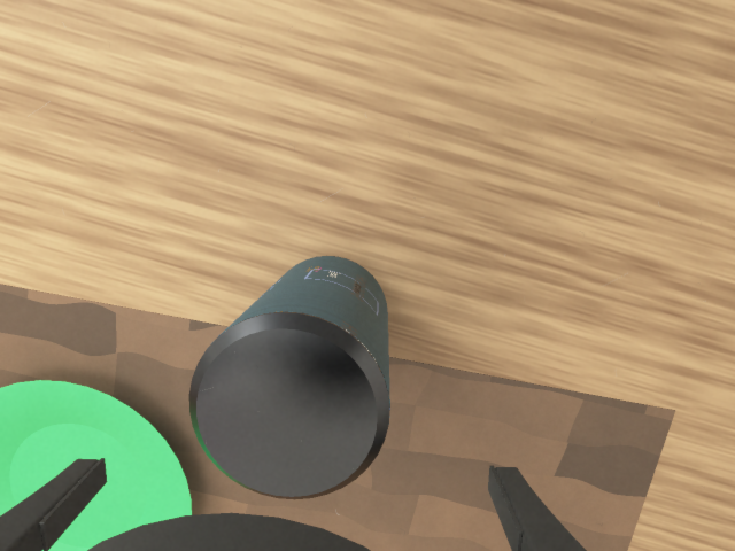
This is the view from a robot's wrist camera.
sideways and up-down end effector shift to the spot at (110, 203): 124 mm to the left and 65 mm up
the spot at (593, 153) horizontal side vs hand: right
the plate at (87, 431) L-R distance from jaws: 150 mm to the left
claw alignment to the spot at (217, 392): 29 mm to the left and 12 mm up
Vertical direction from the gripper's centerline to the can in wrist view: up
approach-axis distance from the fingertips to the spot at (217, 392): 25 mm
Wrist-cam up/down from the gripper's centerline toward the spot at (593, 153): up
